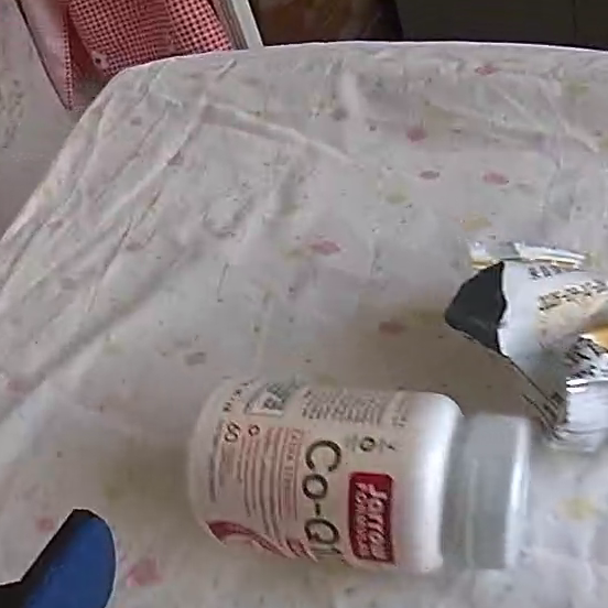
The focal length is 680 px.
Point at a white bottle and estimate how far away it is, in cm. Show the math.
Location: (295, 469)
Edge pixels: (349, 565), (366, 390)
Span in pixels = √((366 − 349)² + (565 − 390)²) = 176 px
True span ≈ 4.3 cm
Depth = focal length × true span ÷ span in pixels = 680 × 4.3 ÷ 176 = 16.6 cm
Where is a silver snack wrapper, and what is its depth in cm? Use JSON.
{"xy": [534, 305], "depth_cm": 18.6}
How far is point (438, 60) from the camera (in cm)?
30.4
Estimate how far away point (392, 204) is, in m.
0.28
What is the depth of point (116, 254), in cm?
30.5
